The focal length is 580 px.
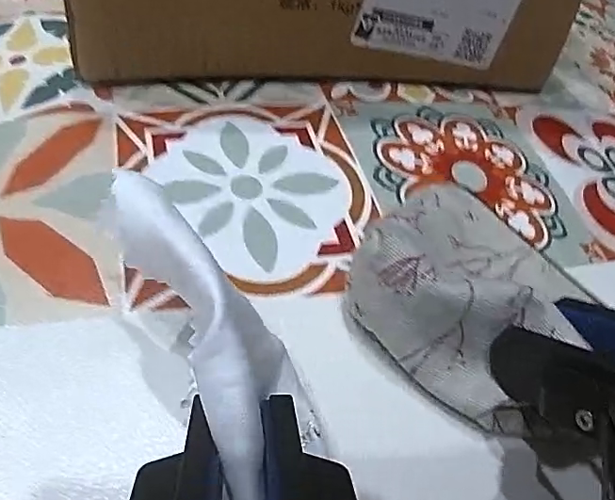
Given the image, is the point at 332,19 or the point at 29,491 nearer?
the point at 29,491

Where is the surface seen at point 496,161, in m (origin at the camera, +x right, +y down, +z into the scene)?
(0.080, -0.037, 0.233)

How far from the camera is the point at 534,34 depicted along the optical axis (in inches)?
9.69

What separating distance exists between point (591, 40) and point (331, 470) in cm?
37.7

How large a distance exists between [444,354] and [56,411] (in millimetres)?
102

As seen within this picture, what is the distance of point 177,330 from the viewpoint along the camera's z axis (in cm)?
15.7

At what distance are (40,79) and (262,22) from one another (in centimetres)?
9.8

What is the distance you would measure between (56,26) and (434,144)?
190 mm

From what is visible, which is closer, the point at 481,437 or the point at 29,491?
the point at 29,491

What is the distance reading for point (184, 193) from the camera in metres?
0.191

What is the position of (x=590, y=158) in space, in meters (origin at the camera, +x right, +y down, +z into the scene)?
(0.137, -0.044, 0.252)

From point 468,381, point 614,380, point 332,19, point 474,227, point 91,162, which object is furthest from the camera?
point 332,19

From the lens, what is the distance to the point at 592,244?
8.37 inches

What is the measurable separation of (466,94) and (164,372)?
19.6 centimetres

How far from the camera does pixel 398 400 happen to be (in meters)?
0.154

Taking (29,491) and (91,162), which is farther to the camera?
(91,162)

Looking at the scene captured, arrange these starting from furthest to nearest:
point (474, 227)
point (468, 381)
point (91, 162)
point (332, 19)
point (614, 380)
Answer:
point (332, 19) > point (91, 162) > point (474, 227) > point (468, 381) > point (614, 380)

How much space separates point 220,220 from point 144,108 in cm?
6.7

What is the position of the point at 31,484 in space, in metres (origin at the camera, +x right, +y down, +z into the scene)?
(-0.066, 0.057, 0.121)

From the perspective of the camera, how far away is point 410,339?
15.0cm

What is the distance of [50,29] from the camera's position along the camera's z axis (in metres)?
0.253

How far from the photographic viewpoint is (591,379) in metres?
0.110

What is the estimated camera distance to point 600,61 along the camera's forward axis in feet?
1.097
